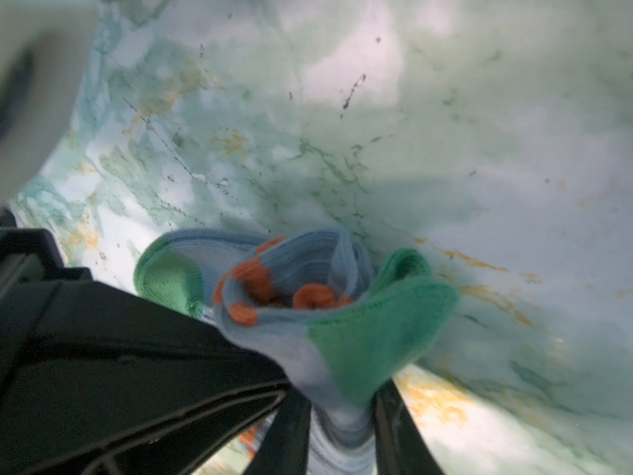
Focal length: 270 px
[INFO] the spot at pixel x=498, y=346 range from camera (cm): 8.5
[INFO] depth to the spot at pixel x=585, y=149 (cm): 6.2
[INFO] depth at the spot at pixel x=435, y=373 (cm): 9.9
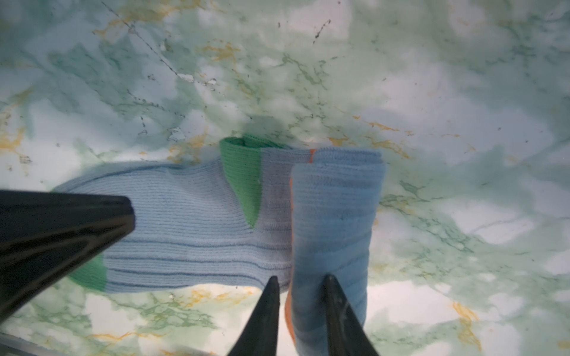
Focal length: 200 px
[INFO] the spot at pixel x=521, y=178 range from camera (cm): 12.3
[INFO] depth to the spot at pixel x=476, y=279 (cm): 13.5
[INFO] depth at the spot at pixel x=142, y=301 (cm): 16.0
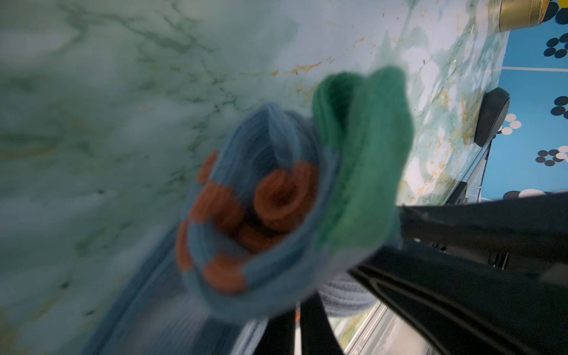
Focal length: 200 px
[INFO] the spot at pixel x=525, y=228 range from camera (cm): 4.8
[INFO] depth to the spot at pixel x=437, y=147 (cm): 23.6
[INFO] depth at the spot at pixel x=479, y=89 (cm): 30.7
